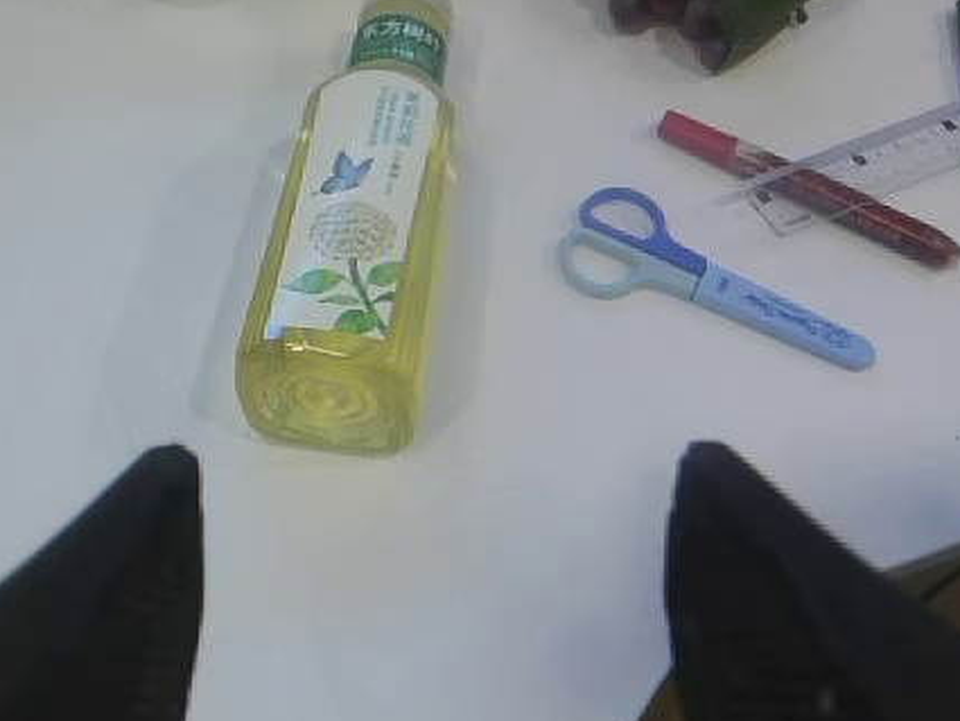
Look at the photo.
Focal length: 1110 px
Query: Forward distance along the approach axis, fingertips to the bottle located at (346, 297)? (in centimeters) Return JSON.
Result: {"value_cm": 21.7}
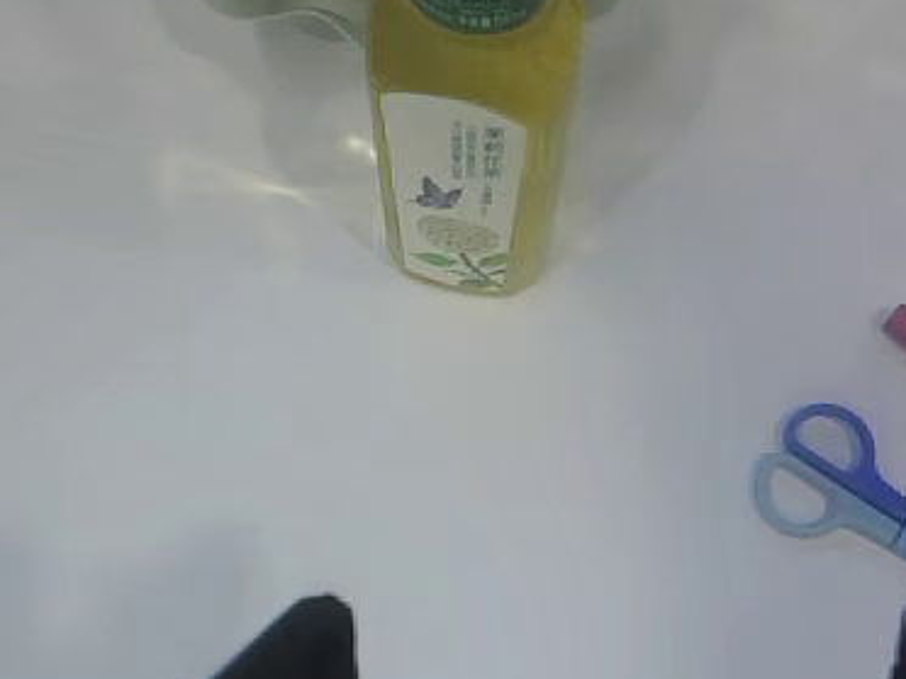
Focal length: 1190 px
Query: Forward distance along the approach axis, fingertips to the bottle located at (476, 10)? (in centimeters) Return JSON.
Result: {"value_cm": 22.6}
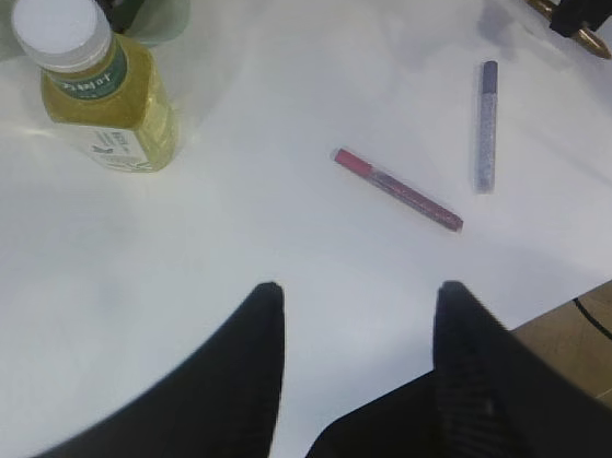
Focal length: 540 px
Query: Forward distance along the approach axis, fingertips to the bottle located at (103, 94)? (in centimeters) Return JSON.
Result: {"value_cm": 19.9}
